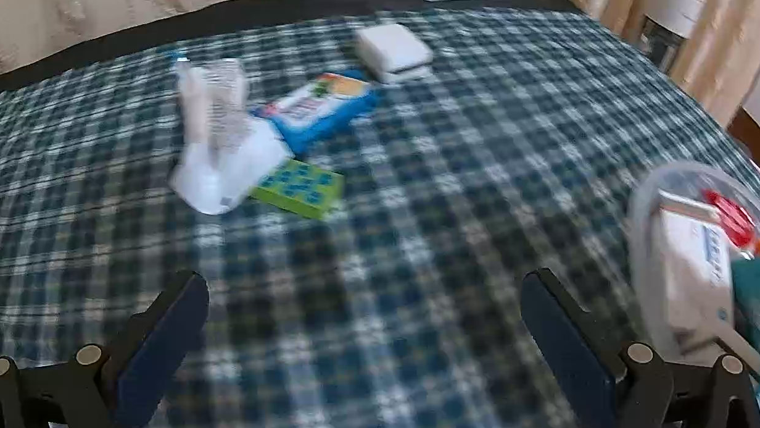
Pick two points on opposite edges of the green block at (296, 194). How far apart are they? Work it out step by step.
Real span ≈ 3.3 cm
Edges: (290, 212), (308, 163)
Apparent span = √((308 − 290)² + (212 − 163)²) = 52 px
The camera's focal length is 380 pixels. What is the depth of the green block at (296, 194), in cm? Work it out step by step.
Distance from the camera = focal length × real span / apparent span = 380 × 3.3 / 52 = 24.1 cm
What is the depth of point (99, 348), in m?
0.06
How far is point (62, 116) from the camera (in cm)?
28.5
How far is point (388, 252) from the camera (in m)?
0.21
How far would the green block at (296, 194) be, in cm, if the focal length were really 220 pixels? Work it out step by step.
Distance from the camera = focal length × real span / apparent span = 220 × 3.3 / 52 = 14.0 cm
